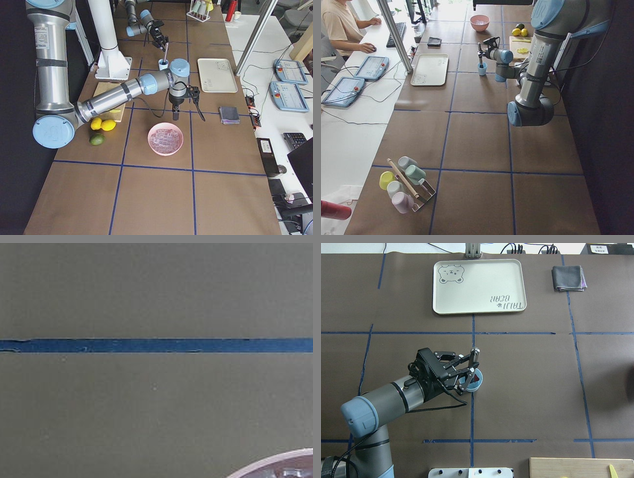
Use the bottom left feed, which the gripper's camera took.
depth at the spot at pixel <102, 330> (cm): 38
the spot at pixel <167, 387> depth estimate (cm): 38
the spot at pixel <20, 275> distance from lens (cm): 39
